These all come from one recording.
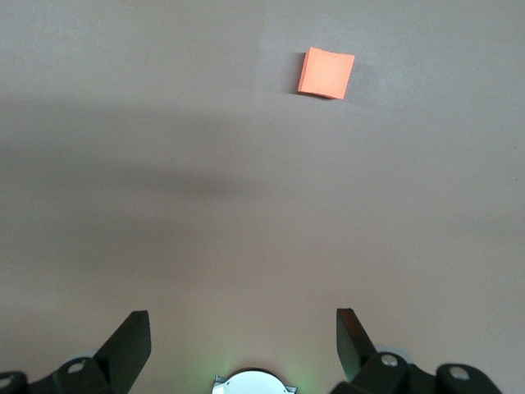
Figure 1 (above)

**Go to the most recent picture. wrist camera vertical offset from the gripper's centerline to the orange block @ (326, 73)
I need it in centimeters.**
20.1 centimetres up

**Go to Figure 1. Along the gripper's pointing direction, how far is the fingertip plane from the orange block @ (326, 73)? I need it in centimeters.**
30.5 centimetres

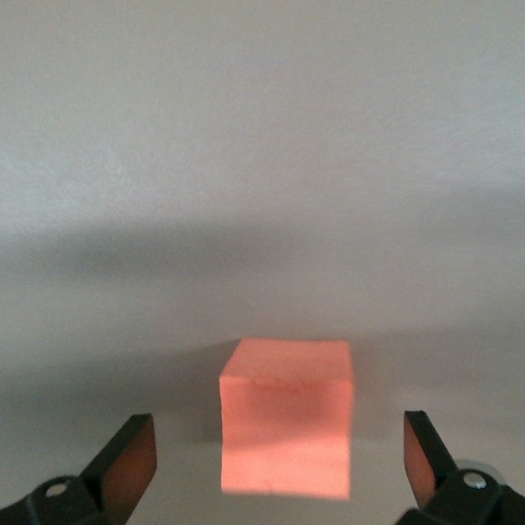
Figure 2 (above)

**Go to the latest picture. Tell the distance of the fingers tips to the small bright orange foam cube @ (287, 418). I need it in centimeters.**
2.6 centimetres

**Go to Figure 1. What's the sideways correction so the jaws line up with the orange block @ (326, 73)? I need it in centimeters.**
10.0 centimetres to the right

